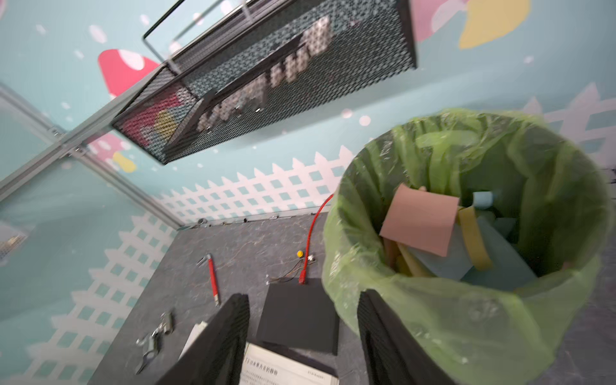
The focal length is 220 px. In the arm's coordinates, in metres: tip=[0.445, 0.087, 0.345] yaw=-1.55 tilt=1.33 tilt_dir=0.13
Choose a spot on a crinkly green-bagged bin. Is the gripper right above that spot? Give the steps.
Crinkly green-bagged bin: pixel (491, 334)
Spot straight below the gripper: below the image
Offset right in the image ≈ 0.085 m
Offset up in the image ≈ 0.008 m
Image right, in the arm's axes = (cos(yaw), sin(yaw)) = (cos(-1.55), sin(-1.55)) = (0.021, -1.000)
Image up, in the arm's axes = (-sin(yaw), cos(yaw)) = (1.000, 0.021)
Move = offset right · image right + offset up · image up = 0.085 · (0.021, -1.000) + 0.008 · (1.000, 0.021) = (0.010, -0.085) m
Goal = tip + move = (0.445, 0.087) + (0.010, -0.085) = (0.455, 0.002) m
Distance to move = √(0.010² + (-0.085)²) = 0.086 m
Lined up (within 0.02 m)? 0.086 ≥ 0.02, so no
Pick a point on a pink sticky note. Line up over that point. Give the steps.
Pink sticky note: pixel (420, 218)
Spot straight below the gripper: below the image
Offset right in the image ≈ 0.089 m
Offset up in the image ≈ 0.146 m
Image right, in the arm's axes = (cos(yaw), sin(yaw)) = (cos(-1.55), sin(-1.55)) = (0.021, -1.000)
Image up, in the arm's axes = (-sin(yaw), cos(yaw)) = (1.000, 0.021)
Move = offset right · image right + offset up · image up = 0.089 · (0.021, -1.000) + 0.146 · (1.000, 0.021) = (0.148, -0.086) m
Goal = tip + move = (0.445, 0.087) + (0.148, -0.086) = (0.593, 0.001) m
Distance to move = √(0.148² + (-0.086)²) = 0.171 m
Already lined up (within 0.02 m)? 0.171 ≥ 0.02, so no
